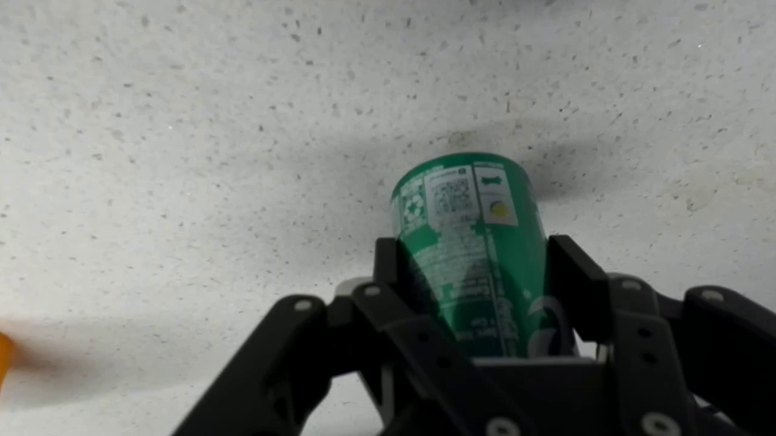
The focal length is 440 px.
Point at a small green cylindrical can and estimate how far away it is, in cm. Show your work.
Position in the image: (467, 188)
Edge pixels: (414, 276), (545, 241)
Size in pixels = √((545 - 414)² + (276 - 241)²) = 136 px
Physical size ≈ 4.6 cm
Distance = focal length · physical size / size in pixels = 440 · 4.6 / 136 = 14.9 cm
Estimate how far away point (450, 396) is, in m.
0.076
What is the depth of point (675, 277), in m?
0.302
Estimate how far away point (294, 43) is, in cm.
15.0
